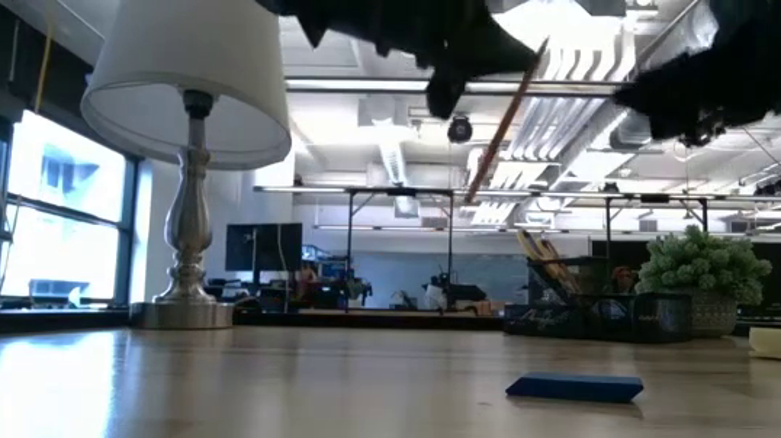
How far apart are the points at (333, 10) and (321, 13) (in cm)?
1.4
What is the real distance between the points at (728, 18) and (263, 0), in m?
0.394
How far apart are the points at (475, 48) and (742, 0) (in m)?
0.192
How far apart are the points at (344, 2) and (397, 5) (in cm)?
4.8
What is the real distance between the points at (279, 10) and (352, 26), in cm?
7.9
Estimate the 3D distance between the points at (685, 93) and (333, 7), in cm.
30.2
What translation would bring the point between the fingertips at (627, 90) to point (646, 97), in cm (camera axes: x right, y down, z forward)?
2.1, -0.1, 1.8
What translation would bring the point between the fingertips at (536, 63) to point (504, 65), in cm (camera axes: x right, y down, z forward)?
-2.9, 0.4, -0.3
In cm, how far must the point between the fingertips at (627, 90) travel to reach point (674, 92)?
3.0
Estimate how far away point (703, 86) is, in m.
0.300
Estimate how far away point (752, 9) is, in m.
0.325
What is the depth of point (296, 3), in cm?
44.3
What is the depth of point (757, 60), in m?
0.291
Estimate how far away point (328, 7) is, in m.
0.424
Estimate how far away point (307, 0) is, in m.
0.426
